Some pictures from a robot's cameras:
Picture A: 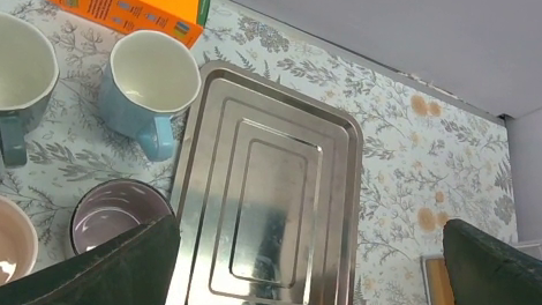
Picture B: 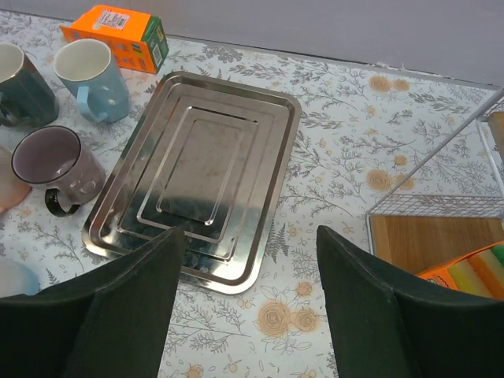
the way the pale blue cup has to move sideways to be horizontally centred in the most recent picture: right.
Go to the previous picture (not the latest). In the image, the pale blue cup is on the left.
